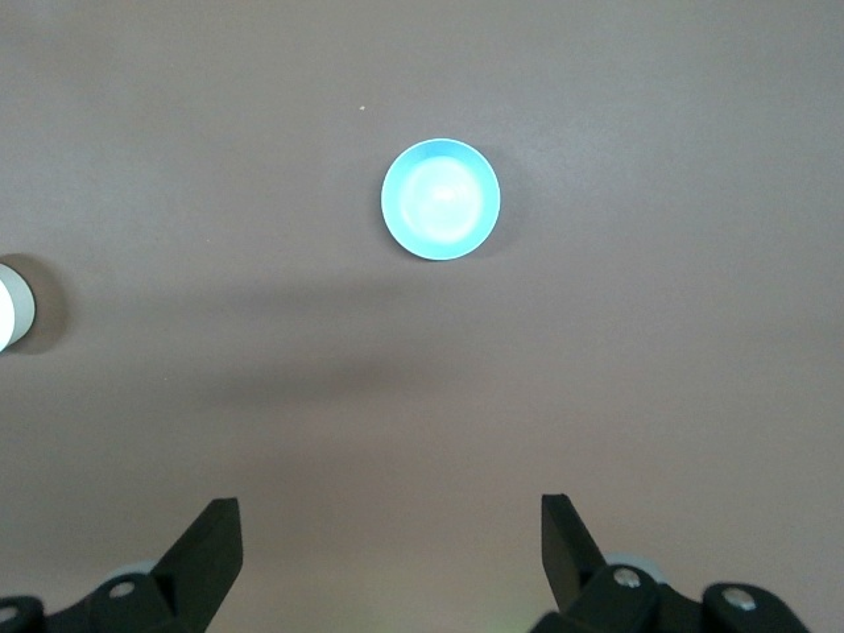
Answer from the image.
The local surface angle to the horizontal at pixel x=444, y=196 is 1°.
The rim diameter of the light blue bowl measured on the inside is 4 inches.
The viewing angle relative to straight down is 11°.
